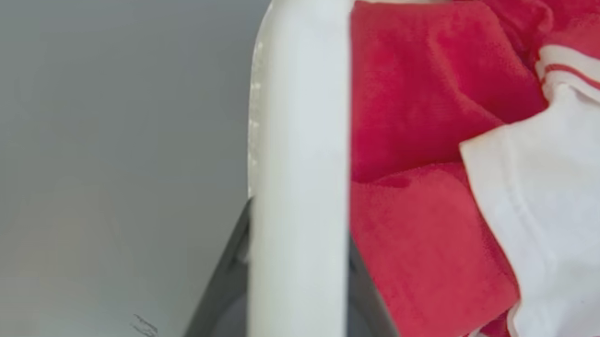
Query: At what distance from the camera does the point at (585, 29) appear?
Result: 15.4 cm.
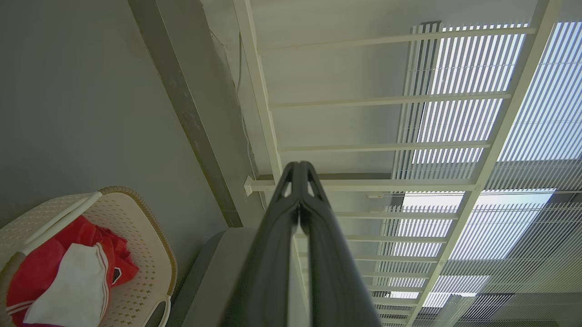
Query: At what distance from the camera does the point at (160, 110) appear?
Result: 61.4 cm.
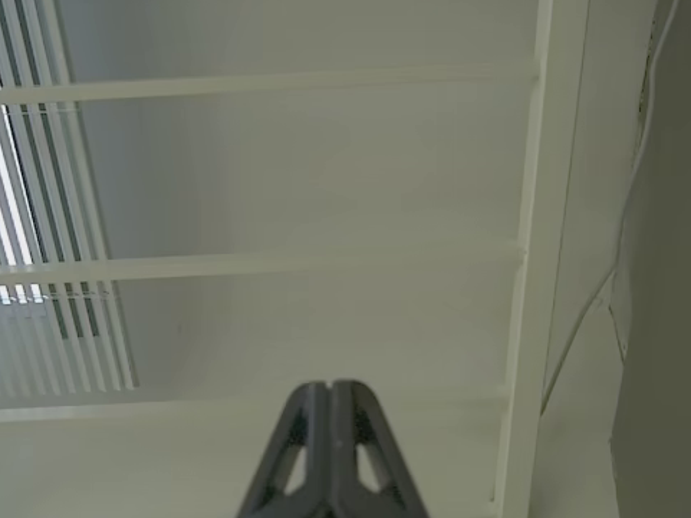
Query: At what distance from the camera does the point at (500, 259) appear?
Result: 79.4 cm.
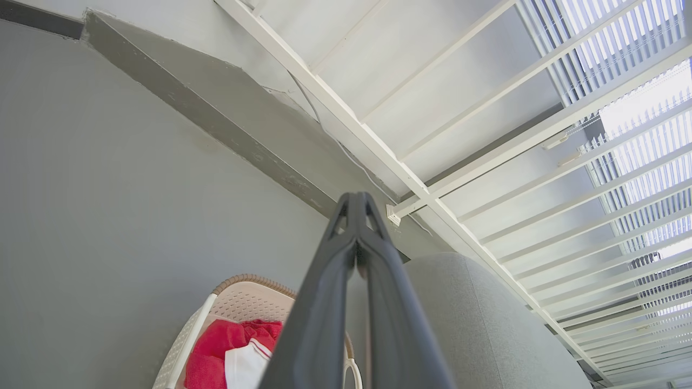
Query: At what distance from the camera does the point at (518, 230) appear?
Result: 105.3 cm.
